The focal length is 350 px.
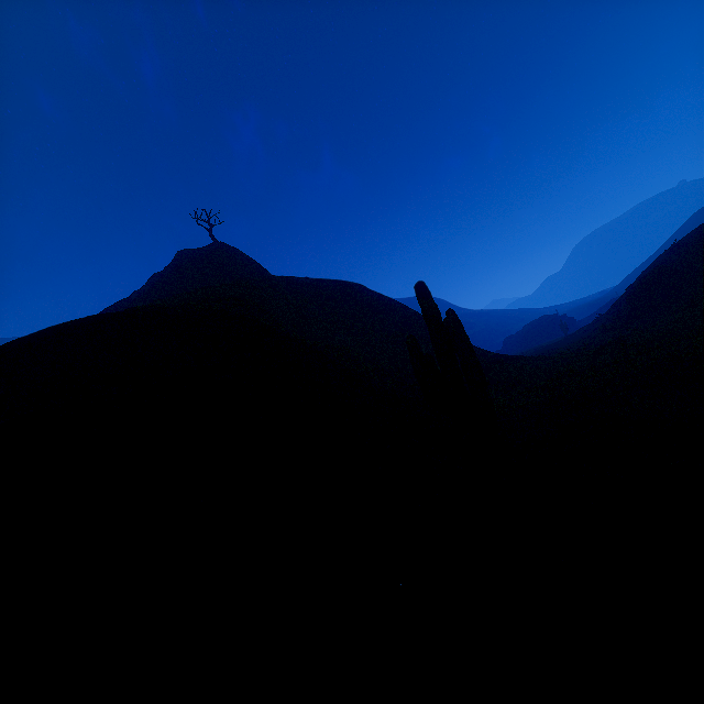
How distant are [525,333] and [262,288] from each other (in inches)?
2588

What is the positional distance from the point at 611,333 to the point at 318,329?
2077 cm

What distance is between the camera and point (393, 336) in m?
25.2

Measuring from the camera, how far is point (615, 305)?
3200cm

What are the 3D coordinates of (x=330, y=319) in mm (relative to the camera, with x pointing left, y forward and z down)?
(1528, 25078, -2312)

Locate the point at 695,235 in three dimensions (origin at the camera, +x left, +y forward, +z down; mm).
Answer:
(-28885, 29578, -9752)

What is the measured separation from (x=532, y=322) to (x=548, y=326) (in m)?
5.03

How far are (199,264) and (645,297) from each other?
34.1 m

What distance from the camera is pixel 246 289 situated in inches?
797

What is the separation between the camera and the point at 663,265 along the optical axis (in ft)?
77.8

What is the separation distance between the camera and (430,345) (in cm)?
2392

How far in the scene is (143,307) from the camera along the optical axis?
11828 mm

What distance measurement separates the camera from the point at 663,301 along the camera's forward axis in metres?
22.5

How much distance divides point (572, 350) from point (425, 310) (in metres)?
22.9

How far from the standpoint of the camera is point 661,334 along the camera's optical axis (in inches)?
639

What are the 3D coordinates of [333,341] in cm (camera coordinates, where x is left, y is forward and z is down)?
(113, 2200, -65)

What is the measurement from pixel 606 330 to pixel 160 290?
3693 centimetres

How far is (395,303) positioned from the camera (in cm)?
2897
